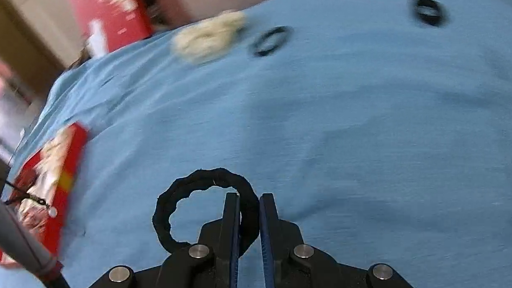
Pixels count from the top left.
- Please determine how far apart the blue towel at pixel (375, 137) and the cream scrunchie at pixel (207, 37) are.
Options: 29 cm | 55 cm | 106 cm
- 29 cm
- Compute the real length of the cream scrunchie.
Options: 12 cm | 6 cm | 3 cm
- 12 cm
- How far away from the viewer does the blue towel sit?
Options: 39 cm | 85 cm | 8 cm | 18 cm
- 18 cm
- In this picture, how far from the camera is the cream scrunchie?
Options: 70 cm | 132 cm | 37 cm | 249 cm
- 37 cm
